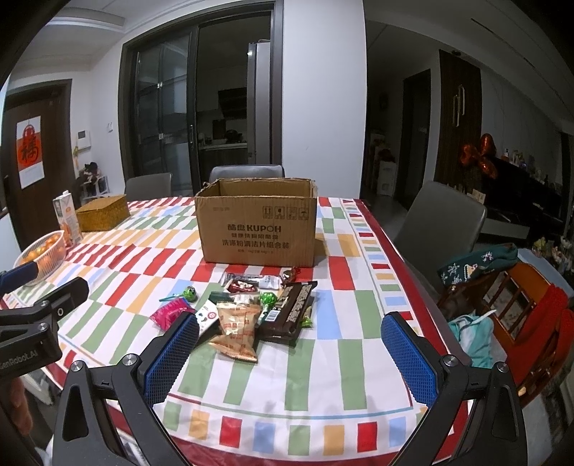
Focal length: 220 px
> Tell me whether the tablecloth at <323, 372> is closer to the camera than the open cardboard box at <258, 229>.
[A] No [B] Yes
[B]
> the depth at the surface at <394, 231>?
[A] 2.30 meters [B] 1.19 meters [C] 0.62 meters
[A]
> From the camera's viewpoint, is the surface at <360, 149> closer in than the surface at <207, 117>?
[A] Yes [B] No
[A]
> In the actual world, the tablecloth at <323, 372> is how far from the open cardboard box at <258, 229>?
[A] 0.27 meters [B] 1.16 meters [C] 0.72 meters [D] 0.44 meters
[A]
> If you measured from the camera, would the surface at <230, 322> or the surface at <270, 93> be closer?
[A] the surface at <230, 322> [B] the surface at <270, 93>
[A]
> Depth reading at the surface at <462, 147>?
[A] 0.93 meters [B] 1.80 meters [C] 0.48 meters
[B]
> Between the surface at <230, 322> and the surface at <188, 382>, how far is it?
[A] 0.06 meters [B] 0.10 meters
[B]
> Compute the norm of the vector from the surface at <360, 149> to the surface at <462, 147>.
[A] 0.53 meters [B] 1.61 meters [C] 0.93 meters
[B]
